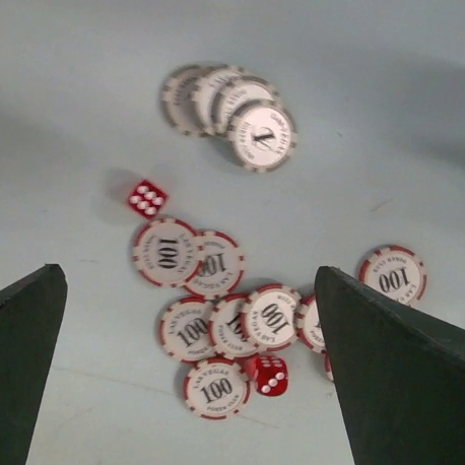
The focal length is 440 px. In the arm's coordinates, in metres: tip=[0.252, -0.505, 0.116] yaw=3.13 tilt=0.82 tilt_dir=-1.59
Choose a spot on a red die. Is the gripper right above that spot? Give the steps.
Red die: at (146, 200)
Going straight down, the gripper lands at: (184, 243)
Error right in the image ≈ -0.021 m
Error up in the image ≈ 0.024 m
Image right, in the arm's axes = (cos(yaw), sin(yaw)) = (cos(3.13), sin(3.13)) = (-1.000, 0.012)
Image up, in the arm's axes = (-sin(yaw), cos(yaw)) = (-0.012, -1.000)
Move = error right × image right + error up × image up = -0.021 × (-1.000, 0.012) + 0.024 × (-0.012, -1.000) = (0.021, -0.024) m
Goal = tip + move = (0.252, -0.505) + (0.021, -0.024) = (0.273, -0.529) m
Length of the move = √(0.021² + (-0.024)²) = 0.032 m
Lined up (within 0.02 m)? 0.032 ≥ 0.02, so no
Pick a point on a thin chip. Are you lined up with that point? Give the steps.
Thin chip: at (215, 383)
Going straight down, the gripper lands at: (184, 243)
Error right in the image ≈ 0.018 m
Error up in the image ≈ -0.084 m
Image right, in the arm's axes = (cos(yaw), sin(yaw)) = (cos(3.13), sin(3.13)) = (-1.000, 0.012)
Image up, in the arm's axes = (-sin(yaw), cos(yaw)) = (-0.012, -1.000)
Move = error right × image right + error up × image up = 0.018 × (-1.000, 0.012) + (-0.084) × (-0.012, -1.000) = (-0.017, 0.084) m
Goal = tip + move = (0.252, -0.505) + (-0.017, 0.084) = (0.235, -0.421) m
Length of the move = √((-0.017)² + 0.084²) = 0.086 m
Lined up (within 0.02 m)? 0.086 ≥ 0.02, so no
